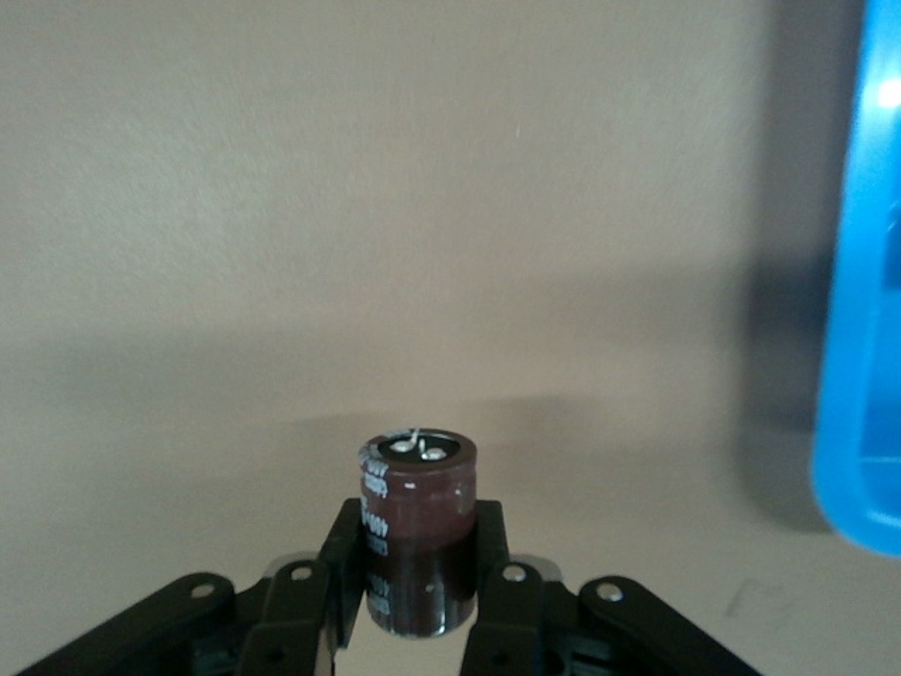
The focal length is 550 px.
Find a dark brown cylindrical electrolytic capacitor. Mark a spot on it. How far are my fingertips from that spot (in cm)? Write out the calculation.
Where the fingertips would meet: at (420, 550), depth: about 16.4 cm
Dark brown cylindrical electrolytic capacitor: at (417, 482), depth: about 12.7 cm
Ahead = object depth - fingertip depth = 12.7 - 16.4 = -3.7 cm
Right of the fingertips: about 0.2 cm
Down from the fingertips: about -3.0 cm
Straight-line distance = sqrt(ahead^2 + right^2 + down^2) = sqrt((-3.7)^2 + 0.2^2 + (-3.0)^2) = 4.8 cm
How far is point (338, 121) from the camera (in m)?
0.199
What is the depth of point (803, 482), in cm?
21.8
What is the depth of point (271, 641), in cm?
9.0
